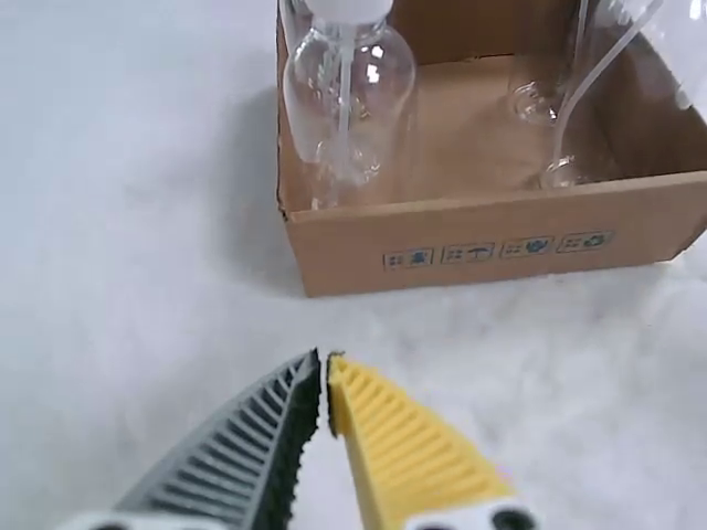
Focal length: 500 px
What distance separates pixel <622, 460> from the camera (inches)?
Approx. 6.6 in

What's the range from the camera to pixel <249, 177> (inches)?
Approx. 9.4 in

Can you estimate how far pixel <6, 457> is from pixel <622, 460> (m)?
Approx. 0.211 m

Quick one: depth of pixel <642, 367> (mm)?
Approx. 187 mm

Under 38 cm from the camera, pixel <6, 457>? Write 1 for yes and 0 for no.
1

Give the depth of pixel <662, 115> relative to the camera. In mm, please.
Approx. 205 mm

